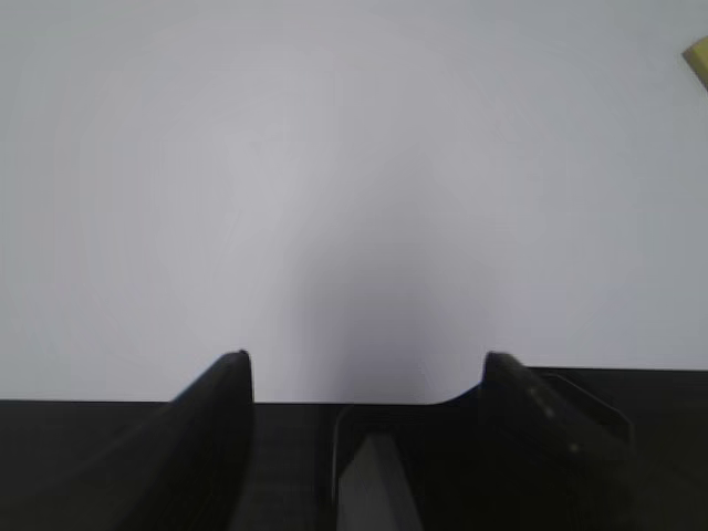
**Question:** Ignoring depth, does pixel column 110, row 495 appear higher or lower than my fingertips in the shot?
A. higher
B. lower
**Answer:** B

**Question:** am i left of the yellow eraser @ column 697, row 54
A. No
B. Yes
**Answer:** B

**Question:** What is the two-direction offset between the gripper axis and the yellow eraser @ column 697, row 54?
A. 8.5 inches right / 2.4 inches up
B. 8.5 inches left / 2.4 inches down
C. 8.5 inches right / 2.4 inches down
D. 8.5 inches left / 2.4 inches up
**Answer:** A

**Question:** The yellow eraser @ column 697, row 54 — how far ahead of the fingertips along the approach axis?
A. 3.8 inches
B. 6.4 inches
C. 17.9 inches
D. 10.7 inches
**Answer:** D

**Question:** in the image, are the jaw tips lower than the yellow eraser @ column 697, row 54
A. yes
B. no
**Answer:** A

